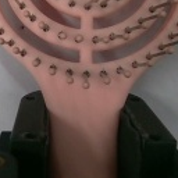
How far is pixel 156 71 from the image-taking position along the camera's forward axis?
0.109 meters

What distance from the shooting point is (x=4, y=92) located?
4.09 inches

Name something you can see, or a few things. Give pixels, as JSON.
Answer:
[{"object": "pink brush", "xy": [89, 29]}]

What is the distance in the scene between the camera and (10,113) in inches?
4.13

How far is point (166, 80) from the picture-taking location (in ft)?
0.361

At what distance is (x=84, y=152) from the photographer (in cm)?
7.7
